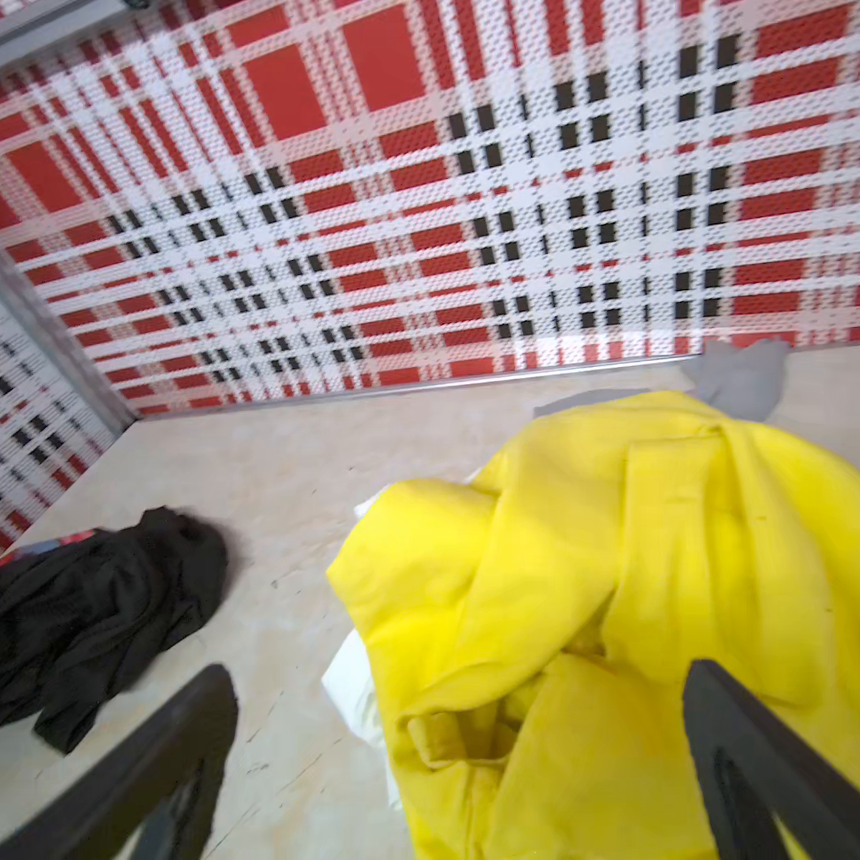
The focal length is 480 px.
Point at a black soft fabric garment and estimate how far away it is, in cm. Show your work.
Pixel: (62, 625)
Edge pixels: (9, 564), (126, 687)
Apparent size = sqrt((126 - 9)**2 + (687 - 564)**2) = 170 px
Actual size ~ 14.8 cm
Depth = focal length * actual size / apparent size = 480 * 14.8 / 170 = 41.8 cm
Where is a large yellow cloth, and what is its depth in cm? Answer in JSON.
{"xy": [659, 535], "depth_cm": 25.6}
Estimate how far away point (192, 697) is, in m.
0.088
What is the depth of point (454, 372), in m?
0.706
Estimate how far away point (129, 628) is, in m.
0.407
